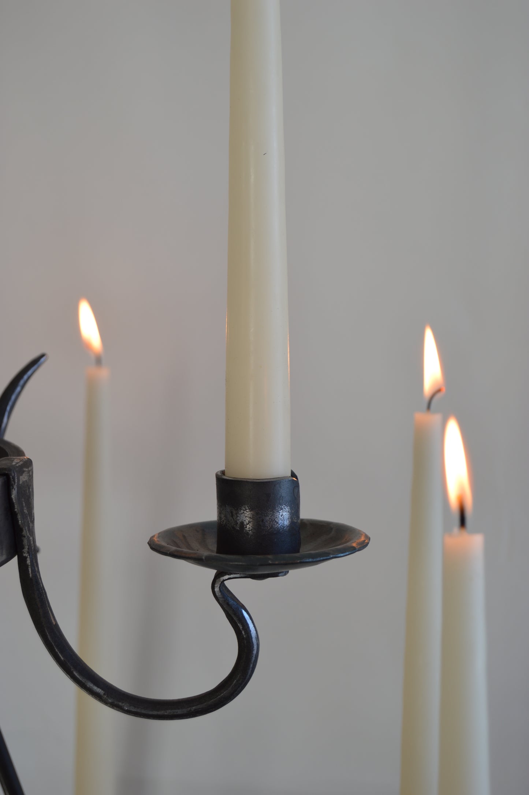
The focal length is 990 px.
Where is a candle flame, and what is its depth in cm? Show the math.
Pixel: (457, 468)
Edge pixels: (450, 417), (461, 508)
Span in the image = √((461 - 450)² + (508 - 417)²) = 92 px
True span ≈ 3.5 cm
Depth = focal length × true span / span in the image = 990 × 3.5 / 92 = 37.7 cm
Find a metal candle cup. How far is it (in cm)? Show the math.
Pixel: (258, 515)
Edge pixels: (217, 511), (299, 520)
Span in the image = √((299 - 217)² + (520 - 511)²) = 82 px
True span ≈ 2.9 cm
Depth = focal length × true span / span in the image = 990 × 2.9 / 82 = 35.0 cm
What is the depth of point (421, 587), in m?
0.493
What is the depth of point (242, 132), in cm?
35.2
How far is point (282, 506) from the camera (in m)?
0.352
